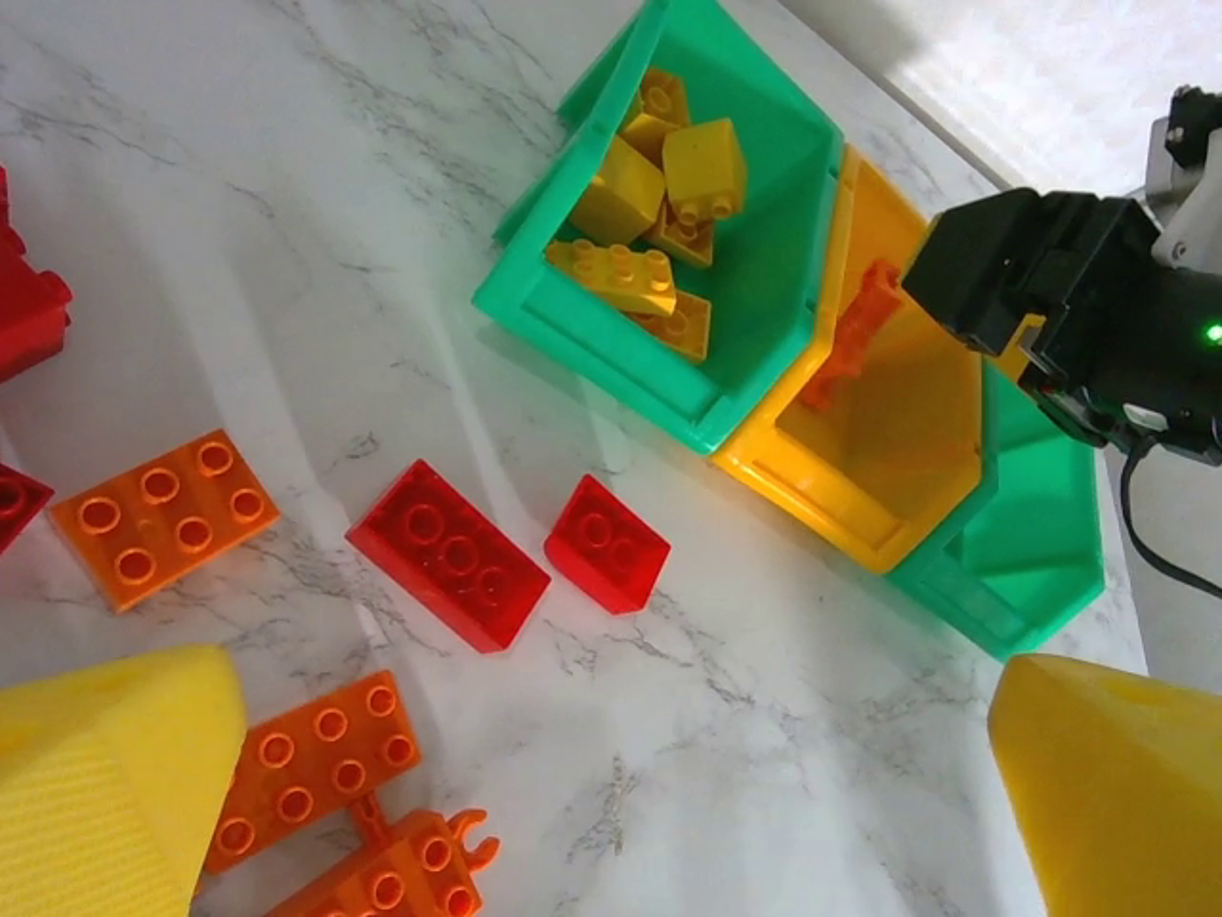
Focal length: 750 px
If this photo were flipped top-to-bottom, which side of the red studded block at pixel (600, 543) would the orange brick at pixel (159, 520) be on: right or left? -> left
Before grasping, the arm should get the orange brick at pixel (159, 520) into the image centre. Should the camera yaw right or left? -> left
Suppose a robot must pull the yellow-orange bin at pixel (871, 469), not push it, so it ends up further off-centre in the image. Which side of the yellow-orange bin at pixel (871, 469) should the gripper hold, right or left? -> right
